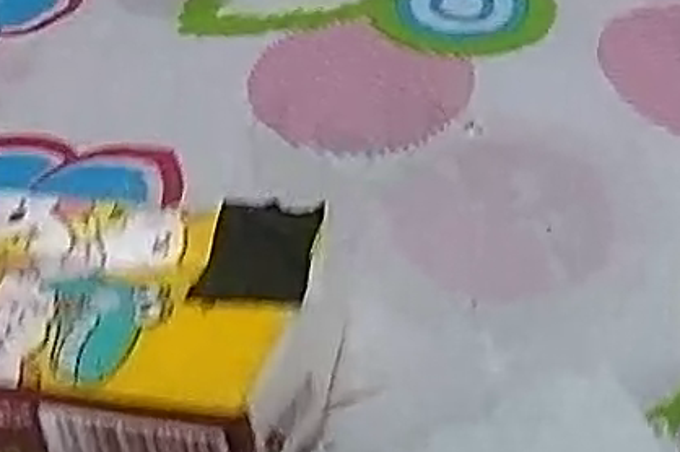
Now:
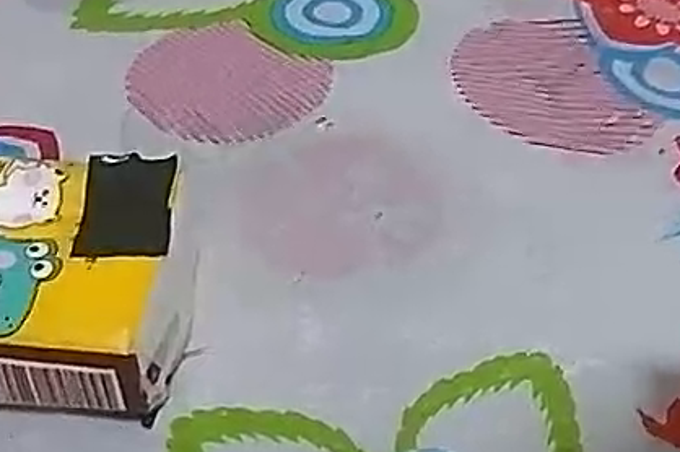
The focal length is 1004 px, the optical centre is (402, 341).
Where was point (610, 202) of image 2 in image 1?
out of view
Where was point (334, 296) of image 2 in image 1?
[511, 324]
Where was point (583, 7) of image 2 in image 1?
out of view
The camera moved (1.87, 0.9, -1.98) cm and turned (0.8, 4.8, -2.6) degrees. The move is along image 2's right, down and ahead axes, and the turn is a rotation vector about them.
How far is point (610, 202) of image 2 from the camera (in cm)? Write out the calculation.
In image 1: out of view, so can't triangulate
Depth by eye ≈ 23.2 cm
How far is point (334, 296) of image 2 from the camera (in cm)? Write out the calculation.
In image 1: (511, 324)
Lens distortion: small
With the camera's turn undone = (511, 324) rotated by (-0.8, -4.8, 2.6) degrees = (427, 341)
Disparity in x = 427 - 334 = 93 px
Pixels from centre = 427 - 402 = 25 px
Depth = (focal length × move right - pixels from centre × move ahead) / disparity = (1004 × 1.87 - 25 × (-1.98)) / 93 = (1877.48 - (-49.5)) / 93 = 1926.98 / 93 = 20.7 cm
